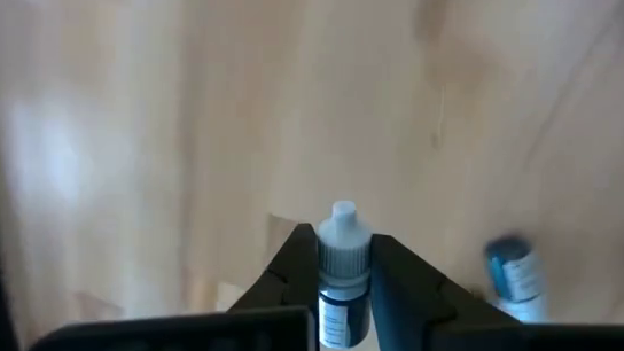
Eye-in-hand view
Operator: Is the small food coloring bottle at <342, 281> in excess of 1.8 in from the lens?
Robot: yes
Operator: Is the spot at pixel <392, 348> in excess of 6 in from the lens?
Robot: no
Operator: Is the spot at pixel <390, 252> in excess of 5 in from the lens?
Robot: no
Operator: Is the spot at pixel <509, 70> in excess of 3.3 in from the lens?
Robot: yes
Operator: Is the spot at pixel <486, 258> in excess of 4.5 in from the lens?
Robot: yes
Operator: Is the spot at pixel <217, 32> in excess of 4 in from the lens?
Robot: yes
